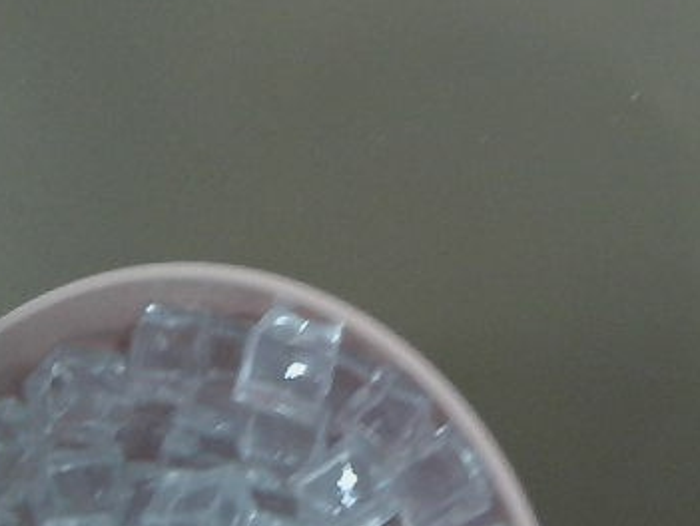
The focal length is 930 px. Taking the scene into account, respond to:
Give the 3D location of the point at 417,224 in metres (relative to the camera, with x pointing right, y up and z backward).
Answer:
(0.024, 0.014, -0.327)

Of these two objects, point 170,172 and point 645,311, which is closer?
point 645,311

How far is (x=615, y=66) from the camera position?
314 millimetres

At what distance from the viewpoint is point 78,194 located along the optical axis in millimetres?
361

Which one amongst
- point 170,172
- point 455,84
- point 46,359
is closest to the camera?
point 46,359

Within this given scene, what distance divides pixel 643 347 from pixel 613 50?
102mm

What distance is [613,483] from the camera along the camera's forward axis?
0.305 m

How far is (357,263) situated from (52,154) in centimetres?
13.0

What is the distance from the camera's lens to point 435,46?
0.330 m

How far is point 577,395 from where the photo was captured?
309mm

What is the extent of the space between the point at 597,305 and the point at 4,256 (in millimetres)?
225

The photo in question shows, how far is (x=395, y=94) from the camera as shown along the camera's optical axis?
332mm

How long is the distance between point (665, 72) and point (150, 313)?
0.188 metres

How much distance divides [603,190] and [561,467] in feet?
0.308

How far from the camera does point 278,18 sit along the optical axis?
0.346 metres

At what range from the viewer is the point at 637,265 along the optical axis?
307 mm

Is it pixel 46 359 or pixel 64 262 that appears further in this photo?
pixel 64 262

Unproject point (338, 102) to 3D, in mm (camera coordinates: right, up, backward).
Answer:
(-4, 59, -338)

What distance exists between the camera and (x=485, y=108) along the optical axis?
32.4 centimetres

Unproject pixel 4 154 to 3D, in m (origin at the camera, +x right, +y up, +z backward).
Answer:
(-0.136, 0.043, -0.370)

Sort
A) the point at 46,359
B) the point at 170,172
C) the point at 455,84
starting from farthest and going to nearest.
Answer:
the point at 170,172 → the point at 455,84 → the point at 46,359

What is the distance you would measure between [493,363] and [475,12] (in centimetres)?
12.5
